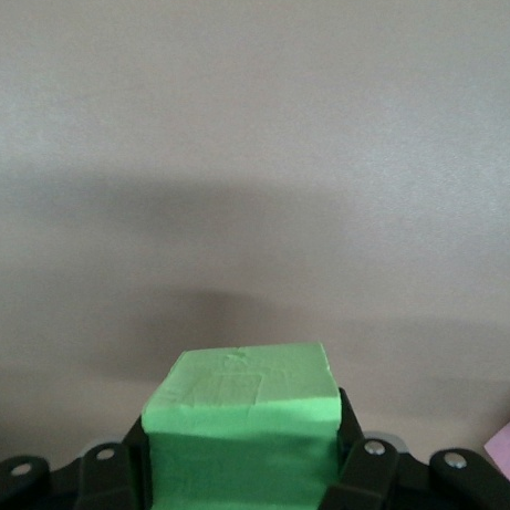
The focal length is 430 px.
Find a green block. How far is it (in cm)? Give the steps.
Pixel: (240, 423)
Edges: (144, 428), (336, 428)
Apparent span = 336 − 144 = 192 px
Physical span ≈ 5.6 cm
Depth = focal length × physical span ÷ apparent span = 430 × 5.6 ÷ 192 = 12.5 cm
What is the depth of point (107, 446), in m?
0.115
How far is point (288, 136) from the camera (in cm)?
26.5
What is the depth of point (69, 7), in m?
0.260
